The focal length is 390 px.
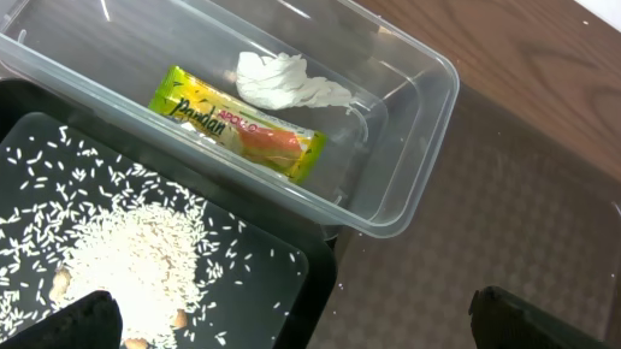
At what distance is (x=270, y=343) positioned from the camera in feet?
0.979

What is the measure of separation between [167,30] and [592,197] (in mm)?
444

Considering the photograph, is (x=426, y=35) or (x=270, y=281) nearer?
(x=270, y=281)

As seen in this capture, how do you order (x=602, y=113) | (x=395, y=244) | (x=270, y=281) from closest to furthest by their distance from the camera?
(x=270, y=281), (x=395, y=244), (x=602, y=113)

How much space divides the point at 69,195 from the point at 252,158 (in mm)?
137

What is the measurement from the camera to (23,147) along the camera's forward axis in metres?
0.273

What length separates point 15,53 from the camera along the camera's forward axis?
0.196 meters

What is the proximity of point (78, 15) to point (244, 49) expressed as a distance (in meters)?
0.135

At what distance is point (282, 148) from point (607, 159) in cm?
36.3

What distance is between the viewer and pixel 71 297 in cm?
26.5

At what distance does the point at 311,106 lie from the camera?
1.063 feet

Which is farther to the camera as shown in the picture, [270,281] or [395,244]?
[395,244]

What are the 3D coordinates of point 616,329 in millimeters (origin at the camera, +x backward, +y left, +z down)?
(-387, -294, 149)

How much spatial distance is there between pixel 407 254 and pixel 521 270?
120mm

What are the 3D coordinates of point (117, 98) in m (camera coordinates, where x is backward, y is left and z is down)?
(-0.202, 0.102, -0.040)

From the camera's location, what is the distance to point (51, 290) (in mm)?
262

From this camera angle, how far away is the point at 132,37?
1.023 feet

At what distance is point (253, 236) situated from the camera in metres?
0.308

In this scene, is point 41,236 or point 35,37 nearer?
point 41,236

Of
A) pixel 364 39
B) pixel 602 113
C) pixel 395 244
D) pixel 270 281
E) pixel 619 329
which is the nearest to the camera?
pixel 364 39

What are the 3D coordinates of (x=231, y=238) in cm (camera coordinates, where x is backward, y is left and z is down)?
(-30.3, 6.2, 5.0)

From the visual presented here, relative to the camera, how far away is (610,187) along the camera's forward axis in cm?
41.2

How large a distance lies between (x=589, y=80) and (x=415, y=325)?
341 millimetres
